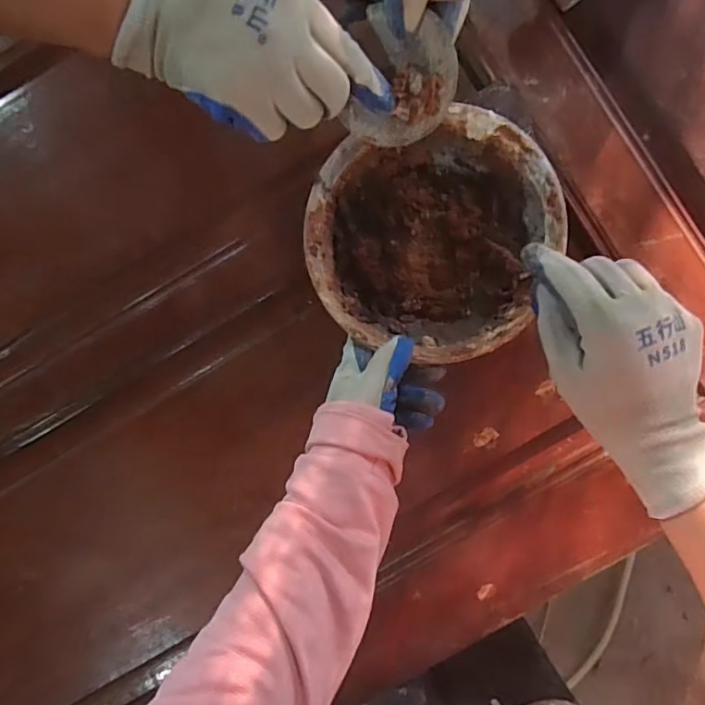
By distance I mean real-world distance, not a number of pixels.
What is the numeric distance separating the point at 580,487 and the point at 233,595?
33.5 centimetres

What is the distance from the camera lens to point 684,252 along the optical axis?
496mm

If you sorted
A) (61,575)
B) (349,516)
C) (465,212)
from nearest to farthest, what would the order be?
(349,516)
(465,212)
(61,575)

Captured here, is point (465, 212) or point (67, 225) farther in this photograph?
point (67, 225)

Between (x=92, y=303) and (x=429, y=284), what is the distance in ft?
1.090

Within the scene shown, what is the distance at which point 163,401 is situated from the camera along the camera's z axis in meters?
0.528

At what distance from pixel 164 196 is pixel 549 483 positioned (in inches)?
18.50

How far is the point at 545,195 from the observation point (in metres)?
0.441

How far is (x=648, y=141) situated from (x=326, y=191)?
31.8 cm

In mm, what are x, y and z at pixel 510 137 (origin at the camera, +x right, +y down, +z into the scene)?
(131, -179, 444)

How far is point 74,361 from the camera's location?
1.756 ft

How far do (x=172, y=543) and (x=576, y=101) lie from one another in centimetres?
57.5

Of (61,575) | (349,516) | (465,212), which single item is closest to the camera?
(349,516)

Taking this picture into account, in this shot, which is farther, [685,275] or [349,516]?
[685,275]

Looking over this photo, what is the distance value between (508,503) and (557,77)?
0.408 metres

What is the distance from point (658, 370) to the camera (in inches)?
11.71

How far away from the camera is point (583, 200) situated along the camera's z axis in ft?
1.657

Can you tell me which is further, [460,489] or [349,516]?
[460,489]

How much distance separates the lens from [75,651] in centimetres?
52.8

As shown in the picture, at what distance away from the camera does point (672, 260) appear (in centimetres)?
49.7

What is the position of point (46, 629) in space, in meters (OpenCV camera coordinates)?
(-0.304, 0.276, 0.532)

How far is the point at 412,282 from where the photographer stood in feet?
1.642

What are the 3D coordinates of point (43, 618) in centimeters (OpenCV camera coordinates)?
(-30.7, 26.5, 53.2)
